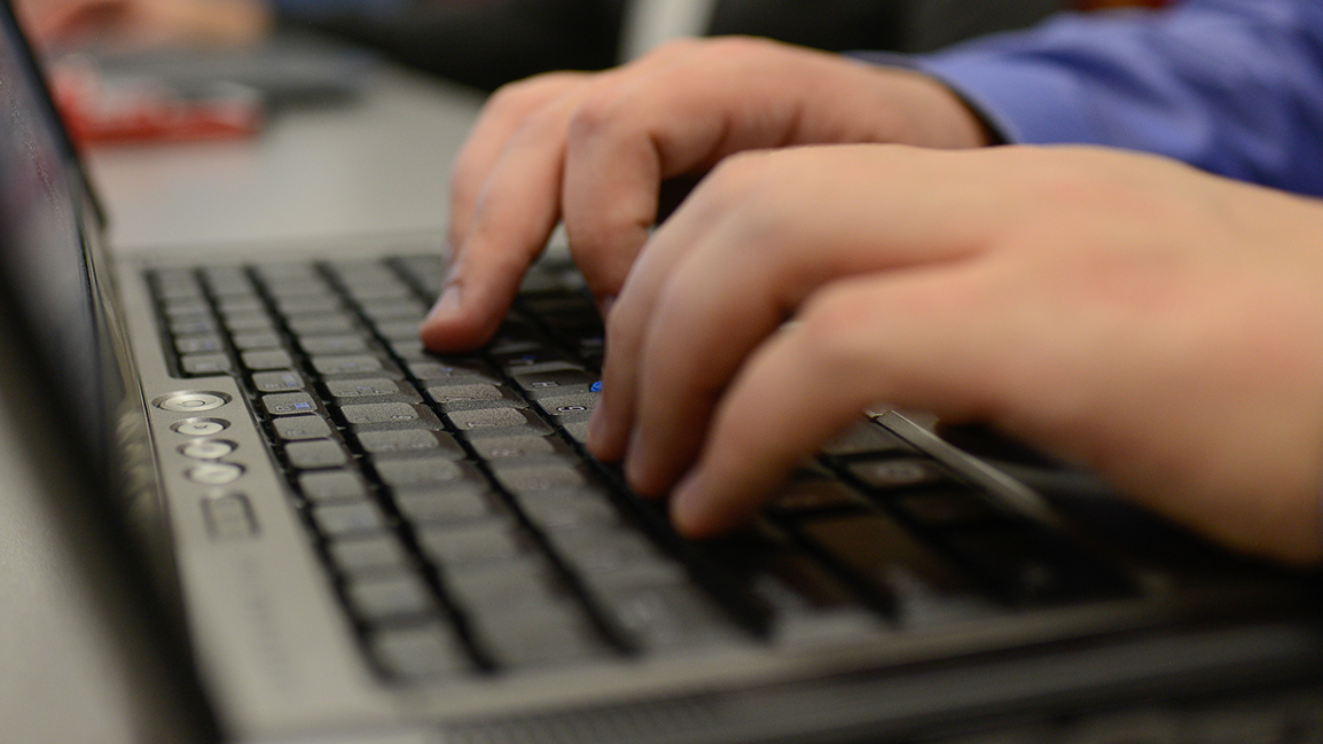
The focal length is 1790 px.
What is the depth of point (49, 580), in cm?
37.7
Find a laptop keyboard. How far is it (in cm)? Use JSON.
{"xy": [561, 524], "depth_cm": 36.4}
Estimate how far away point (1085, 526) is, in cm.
36.4
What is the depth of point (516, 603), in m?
0.333
